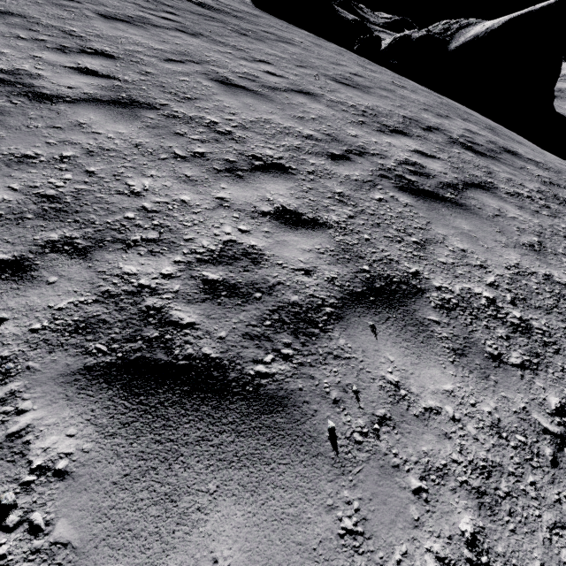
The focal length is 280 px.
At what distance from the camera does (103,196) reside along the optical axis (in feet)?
8.04

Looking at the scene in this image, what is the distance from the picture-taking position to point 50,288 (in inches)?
68.8

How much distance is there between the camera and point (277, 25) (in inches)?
500

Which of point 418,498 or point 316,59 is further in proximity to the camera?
point 316,59

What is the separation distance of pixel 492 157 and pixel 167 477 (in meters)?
8.67

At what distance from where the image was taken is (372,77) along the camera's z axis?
9930 millimetres

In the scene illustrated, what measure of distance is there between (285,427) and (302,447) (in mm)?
129

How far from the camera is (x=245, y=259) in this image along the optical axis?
234 centimetres

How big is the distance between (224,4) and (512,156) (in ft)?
44.8

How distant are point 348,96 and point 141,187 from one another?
21.4ft

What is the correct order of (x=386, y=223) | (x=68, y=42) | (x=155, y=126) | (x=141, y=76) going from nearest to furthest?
(x=386, y=223) < (x=155, y=126) < (x=141, y=76) < (x=68, y=42)

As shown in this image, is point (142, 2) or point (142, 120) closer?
point (142, 120)

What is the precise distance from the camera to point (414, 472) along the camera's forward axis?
154cm

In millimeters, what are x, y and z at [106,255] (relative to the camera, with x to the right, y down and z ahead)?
(-1265, -200, 2029)

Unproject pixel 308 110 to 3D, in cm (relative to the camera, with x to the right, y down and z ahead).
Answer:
(49, -337, 552)

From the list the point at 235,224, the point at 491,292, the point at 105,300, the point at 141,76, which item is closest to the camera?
the point at 105,300

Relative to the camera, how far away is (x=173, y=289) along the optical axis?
1970 mm

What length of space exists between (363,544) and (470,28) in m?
27.7

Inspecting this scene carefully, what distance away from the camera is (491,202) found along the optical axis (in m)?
4.59

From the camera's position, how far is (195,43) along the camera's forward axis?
697cm

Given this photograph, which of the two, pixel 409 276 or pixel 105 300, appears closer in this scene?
pixel 105 300

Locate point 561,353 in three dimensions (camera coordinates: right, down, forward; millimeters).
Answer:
(2438, 616, 2480)

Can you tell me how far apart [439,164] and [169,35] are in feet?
23.0
